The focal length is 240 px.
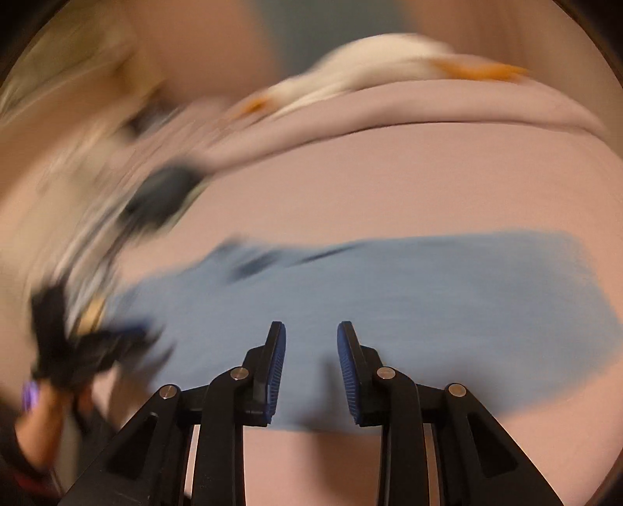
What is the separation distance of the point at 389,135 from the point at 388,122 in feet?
0.120

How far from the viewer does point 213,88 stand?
0.894 metres

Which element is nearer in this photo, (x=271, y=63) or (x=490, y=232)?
(x=490, y=232)

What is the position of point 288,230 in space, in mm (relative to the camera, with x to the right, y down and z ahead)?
(-25, -37, 276)

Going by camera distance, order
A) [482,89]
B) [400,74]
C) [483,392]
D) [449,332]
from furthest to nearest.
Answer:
[400,74], [482,89], [449,332], [483,392]

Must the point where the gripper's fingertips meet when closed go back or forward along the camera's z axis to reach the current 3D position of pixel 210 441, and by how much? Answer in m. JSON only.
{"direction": "back", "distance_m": 0.081}

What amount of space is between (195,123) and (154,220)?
1.774ft

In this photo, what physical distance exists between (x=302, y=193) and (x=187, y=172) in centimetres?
37.5

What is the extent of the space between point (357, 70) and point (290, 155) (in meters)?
0.240

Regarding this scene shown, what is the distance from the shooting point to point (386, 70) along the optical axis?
12.86 inches

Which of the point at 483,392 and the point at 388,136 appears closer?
the point at 483,392

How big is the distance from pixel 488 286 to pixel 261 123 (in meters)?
0.496

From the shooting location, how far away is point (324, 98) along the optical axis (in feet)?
1.264

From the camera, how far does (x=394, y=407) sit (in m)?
0.061

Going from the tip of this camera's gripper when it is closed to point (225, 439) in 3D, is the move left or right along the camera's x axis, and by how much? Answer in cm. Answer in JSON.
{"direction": "left", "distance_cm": 2.4}

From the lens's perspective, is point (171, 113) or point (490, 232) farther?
point (171, 113)

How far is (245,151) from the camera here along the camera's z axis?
0.471 metres

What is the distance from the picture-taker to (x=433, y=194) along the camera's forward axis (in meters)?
0.216

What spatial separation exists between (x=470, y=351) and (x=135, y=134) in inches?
50.98

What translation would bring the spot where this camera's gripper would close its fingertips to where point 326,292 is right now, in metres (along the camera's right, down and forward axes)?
(0.012, -0.011, 0.071)

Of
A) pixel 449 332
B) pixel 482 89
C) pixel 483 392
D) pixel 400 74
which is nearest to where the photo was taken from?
pixel 483 392

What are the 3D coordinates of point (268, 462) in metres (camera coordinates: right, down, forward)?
(-0.031, 0.149, 0.130)

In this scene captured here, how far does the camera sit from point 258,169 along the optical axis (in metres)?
0.429

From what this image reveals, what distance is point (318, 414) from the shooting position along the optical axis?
0.462ft

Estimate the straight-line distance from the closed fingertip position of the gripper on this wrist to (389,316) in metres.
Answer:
0.066

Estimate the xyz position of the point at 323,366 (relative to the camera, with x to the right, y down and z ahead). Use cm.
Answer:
(0.9, 7.5, 16.2)

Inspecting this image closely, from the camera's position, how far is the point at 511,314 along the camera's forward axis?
0.395ft
